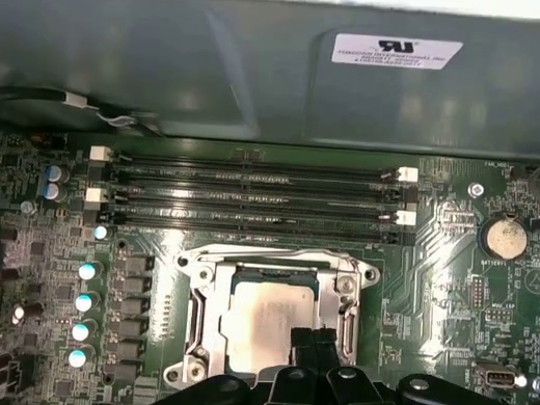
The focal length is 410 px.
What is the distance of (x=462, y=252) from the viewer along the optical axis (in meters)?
0.204

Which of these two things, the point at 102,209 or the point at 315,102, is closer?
the point at 315,102

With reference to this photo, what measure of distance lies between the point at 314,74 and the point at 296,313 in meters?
0.119

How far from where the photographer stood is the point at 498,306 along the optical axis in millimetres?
202

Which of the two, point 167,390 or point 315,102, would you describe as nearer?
point 315,102

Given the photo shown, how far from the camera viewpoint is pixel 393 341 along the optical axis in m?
0.203

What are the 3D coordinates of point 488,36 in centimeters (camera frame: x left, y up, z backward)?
(-4.9, 3.7, -8.8)

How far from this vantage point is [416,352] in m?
0.202

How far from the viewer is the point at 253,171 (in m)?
0.210

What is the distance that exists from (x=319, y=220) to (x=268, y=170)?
0.118 feet

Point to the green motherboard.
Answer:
(457,245)

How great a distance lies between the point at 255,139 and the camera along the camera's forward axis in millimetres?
212

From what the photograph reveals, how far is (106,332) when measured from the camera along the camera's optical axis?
0.209 m

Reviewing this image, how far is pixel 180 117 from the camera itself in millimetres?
190

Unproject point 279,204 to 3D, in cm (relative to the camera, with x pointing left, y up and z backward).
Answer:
(-0.5, -0.1, -20.8)

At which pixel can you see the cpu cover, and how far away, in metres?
[349,299], 0.201 metres

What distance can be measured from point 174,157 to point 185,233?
0.128 feet

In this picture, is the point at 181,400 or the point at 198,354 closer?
the point at 181,400

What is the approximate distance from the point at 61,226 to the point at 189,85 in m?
0.117
